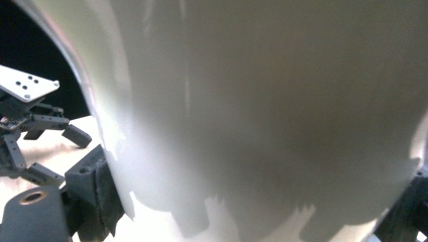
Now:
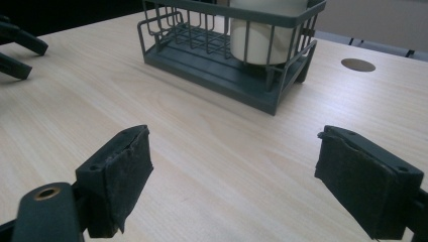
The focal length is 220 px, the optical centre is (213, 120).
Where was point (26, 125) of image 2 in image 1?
out of view
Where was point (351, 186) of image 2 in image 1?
on the gripper
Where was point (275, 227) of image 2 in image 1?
out of view
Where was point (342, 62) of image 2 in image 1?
out of view
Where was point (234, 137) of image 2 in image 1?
out of view
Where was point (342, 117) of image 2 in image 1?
out of view
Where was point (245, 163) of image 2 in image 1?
out of view
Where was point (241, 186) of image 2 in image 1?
out of view
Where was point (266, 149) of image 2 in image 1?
out of view
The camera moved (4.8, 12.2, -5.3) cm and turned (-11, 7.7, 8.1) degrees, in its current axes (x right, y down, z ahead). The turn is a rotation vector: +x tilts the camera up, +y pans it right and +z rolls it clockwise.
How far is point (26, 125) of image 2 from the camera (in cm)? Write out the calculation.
Same point in image 1: out of view, so can't triangulate
Estimated depth ≈ 23.7 cm
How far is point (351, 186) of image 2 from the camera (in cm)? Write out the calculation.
Same point in image 1: it moves with the camera, so can't triangulate
Estimated depth ≈ 7.9 cm
